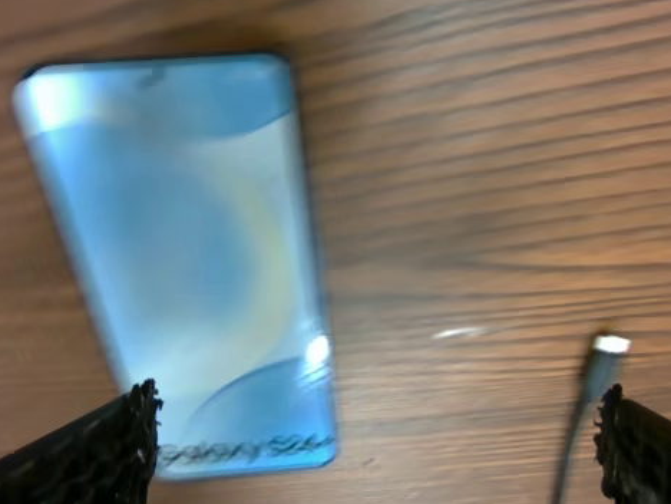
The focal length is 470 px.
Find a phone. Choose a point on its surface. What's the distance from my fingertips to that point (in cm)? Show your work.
Where the fingertips would meet: pixel (377, 418), depth ≈ 9.5 cm
Phone: pixel (162, 135), depth ≈ 13.3 cm
Forward = object depth − fingertip depth = 13.3 − 9.5 = 3.8 cm
Right of the fingertips ≈ -6.2 cm
Down from the fingertips ≈ -6.8 cm
Distance = √(forward² + right² + down²) = √(3.8² + (-6.2)² + (-6.8)²) = 10.0 cm
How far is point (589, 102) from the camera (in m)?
0.15
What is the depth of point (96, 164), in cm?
13.5
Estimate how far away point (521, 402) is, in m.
0.20
